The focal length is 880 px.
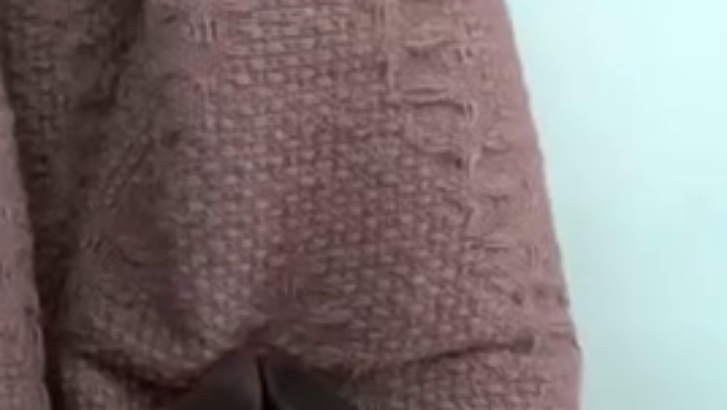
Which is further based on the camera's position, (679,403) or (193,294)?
(679,403)

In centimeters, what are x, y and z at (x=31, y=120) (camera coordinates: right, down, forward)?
(-4.7, -1.2, 11.9)

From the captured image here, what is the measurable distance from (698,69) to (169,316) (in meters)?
0.118

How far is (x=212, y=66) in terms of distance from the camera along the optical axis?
0.358ft

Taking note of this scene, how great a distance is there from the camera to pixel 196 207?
105 mm

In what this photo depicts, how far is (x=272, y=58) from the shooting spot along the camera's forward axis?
0.363 ft

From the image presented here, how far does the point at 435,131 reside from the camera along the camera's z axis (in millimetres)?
113

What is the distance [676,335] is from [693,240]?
18 mm

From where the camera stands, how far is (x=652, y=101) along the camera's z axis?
0.173 m

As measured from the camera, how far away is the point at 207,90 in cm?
10.8

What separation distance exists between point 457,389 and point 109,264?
4.5cm

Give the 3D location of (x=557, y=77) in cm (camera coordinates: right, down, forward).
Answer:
(3.2, -2.2, 16.3)

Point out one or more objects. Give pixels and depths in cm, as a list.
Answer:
- roll (381, 161): 11.1 cm
- flat cloth (112, 308): 10.7 cm

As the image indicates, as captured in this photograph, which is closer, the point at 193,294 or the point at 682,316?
the point at 193,294

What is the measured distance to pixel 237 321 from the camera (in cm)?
10.5

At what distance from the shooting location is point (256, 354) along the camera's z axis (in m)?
0.105

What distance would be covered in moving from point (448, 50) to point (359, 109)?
0.014m
